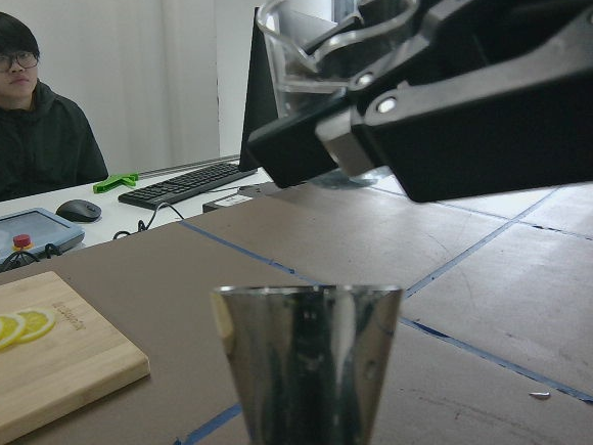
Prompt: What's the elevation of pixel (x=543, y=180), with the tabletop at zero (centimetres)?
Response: Around 25.2 centimetres

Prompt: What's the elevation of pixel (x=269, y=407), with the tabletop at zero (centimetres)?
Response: Around 18.2 centimetres

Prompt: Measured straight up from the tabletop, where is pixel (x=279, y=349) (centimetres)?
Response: Around 20.0 centimetres

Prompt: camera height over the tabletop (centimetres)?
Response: Around 27.8 centimetres

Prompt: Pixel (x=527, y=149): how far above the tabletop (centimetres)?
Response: Around 25.8 centimetres

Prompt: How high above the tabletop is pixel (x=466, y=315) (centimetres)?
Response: Around 0.0 centimetres

